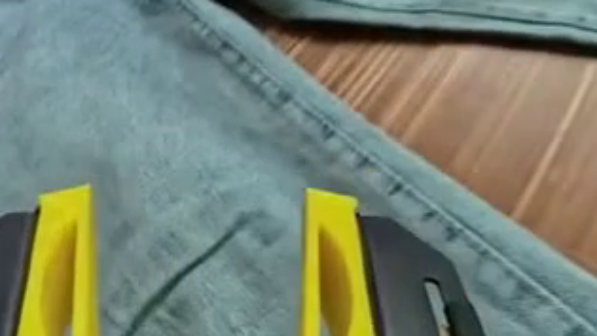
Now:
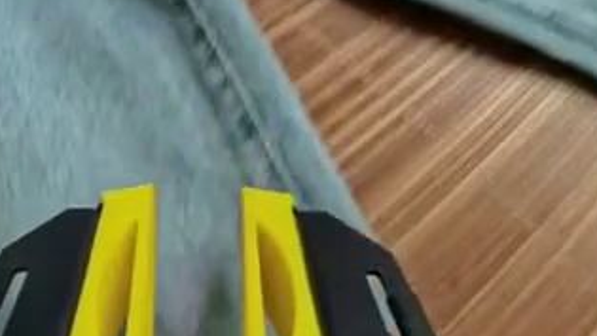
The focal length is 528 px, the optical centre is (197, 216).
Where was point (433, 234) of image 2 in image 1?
[415, 120]
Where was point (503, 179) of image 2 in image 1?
[451, 79]
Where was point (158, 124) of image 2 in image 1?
[230, 116]
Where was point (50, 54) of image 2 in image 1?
[147, 100]
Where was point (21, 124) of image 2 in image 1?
[142, 141]
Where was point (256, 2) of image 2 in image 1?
[271, 36]
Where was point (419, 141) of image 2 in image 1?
[393, 76]
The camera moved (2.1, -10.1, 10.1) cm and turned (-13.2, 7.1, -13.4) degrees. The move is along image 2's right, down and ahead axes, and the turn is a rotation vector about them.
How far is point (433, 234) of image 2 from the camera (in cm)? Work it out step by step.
Same point in image 1: (415, 120)
Lens distortion: too large to triangulate
Depth ~ 18.5 cm
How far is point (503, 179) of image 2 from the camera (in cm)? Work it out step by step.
Same point in image 1: (451, 79)
Lens distortion: too large to triangulate
Depth ~ 18.7 cm
